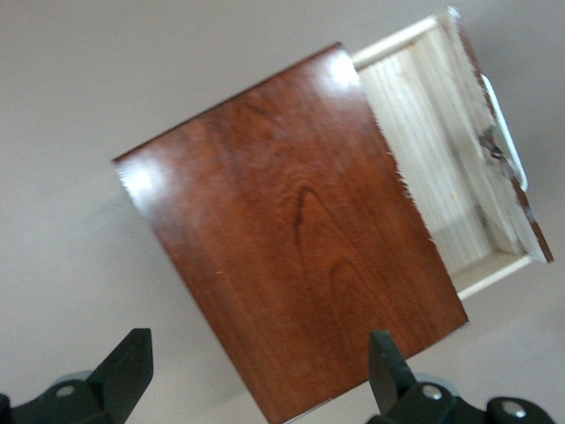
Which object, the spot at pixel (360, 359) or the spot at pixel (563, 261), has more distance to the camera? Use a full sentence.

Of the pair the spot at pixel (360, 359) and the spot at pixel (563, 261), the one farther out is the spot at pixel (563, 261).

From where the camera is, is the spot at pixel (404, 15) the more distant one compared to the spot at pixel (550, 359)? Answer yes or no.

No.

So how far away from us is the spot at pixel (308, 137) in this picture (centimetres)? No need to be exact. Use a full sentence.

Looking through the camera, the spot at pixel (308, 137) is about 38 cm away.

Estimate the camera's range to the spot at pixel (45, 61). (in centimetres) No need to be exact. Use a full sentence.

The estimated depth of the spot at pixel (45, 61) from the camera is 54 cm.

